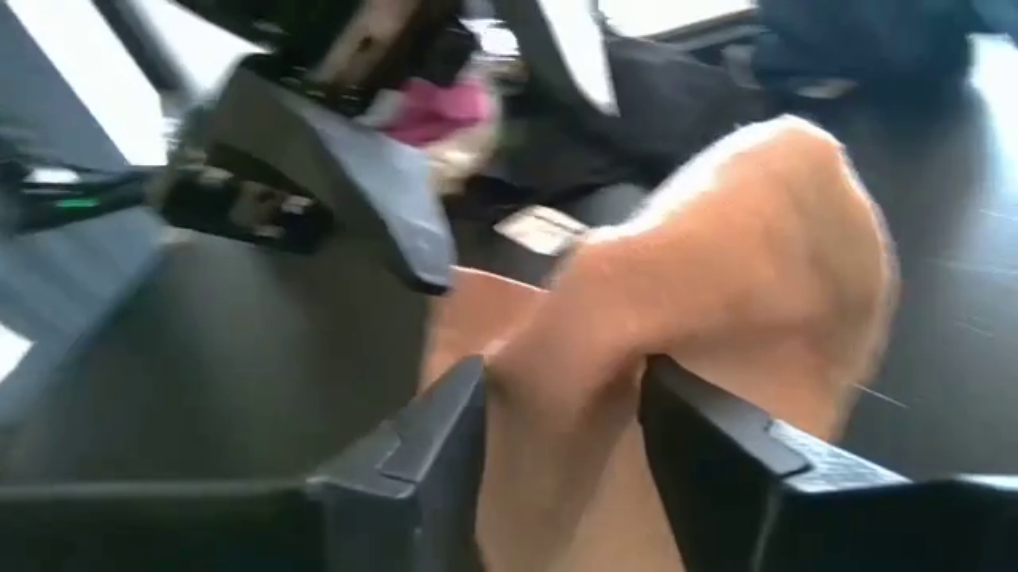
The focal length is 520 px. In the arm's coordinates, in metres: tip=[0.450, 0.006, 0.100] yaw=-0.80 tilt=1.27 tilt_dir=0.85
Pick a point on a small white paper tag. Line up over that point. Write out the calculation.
Small white paper tag: pixel (543, 229)
Where the gripper would land: (567, 375)
Error right in the picture ≈ -0.018 m
Error up in the picture ≈ 0.218 m
Picture right, in the arm's axes = (cos(yaw), sin(yaw)) = (cos(-0.80), sin(-0.80)) = (0.697, -0.717)
Picture up, in the arm's axes = (-sin(yaw), cos(yaw)) = (0.717, 0.697)
Move = error right × picture right + error up × picture up = -0.018 × (0.697, -0.717) + 0.218 × (0.717, 0.697) = (0.144, 0.165) m
Target = tip + move = (0.450, 0.006) + (0.144, 0.165) = (0.594, 0.171) m
Length of the move = √(0.144² + 0.165²) = 0.219 m
Lined up already (within 0.02 m)? 0.219 ≥ 0.02, so no
